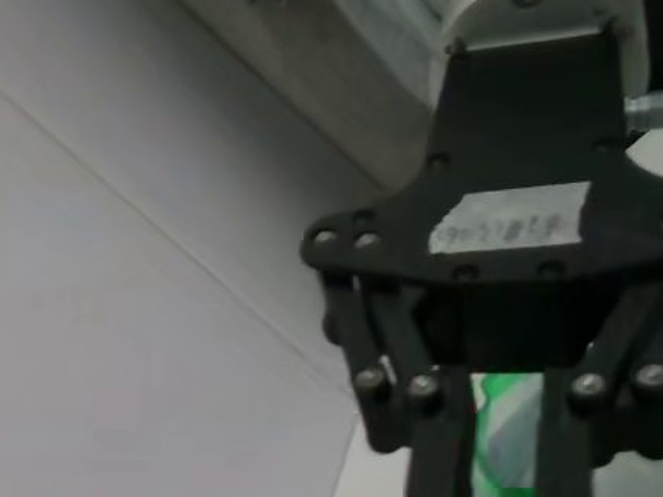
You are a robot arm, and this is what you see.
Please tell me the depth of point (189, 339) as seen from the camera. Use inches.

27.6 inches.

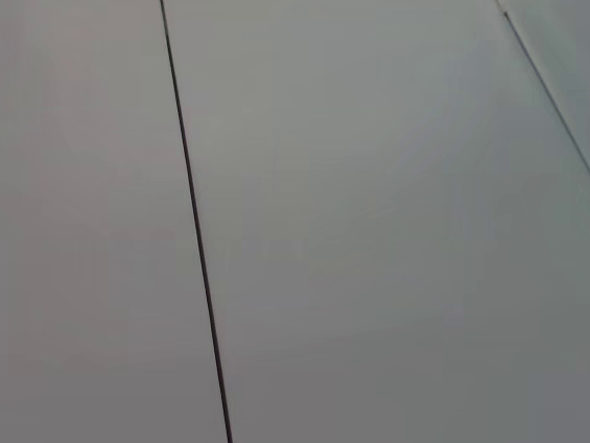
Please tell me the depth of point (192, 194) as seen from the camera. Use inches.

19.7 inches.

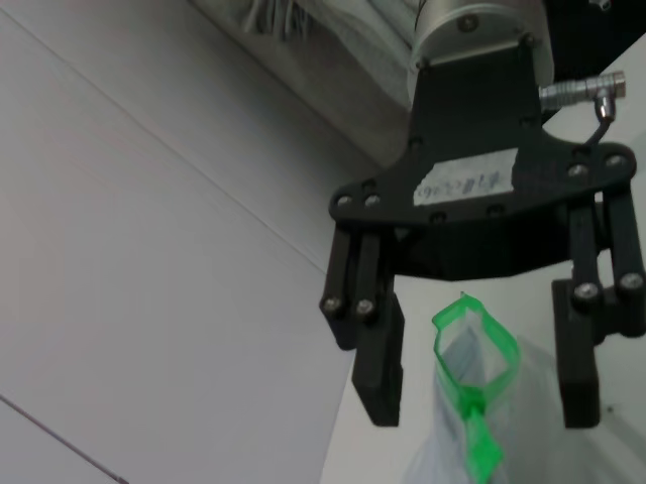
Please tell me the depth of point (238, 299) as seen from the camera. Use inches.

26.0 inches.

